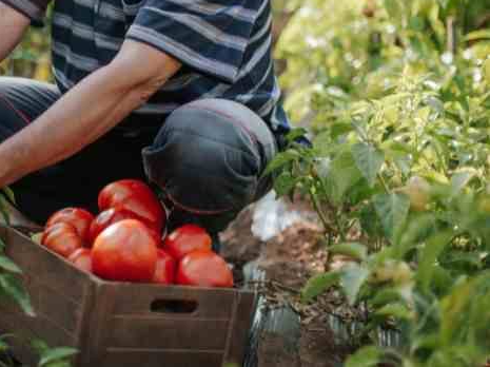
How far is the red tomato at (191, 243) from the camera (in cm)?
302.9
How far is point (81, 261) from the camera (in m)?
2.97
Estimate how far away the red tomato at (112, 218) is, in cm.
307.5
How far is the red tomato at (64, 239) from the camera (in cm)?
302.6
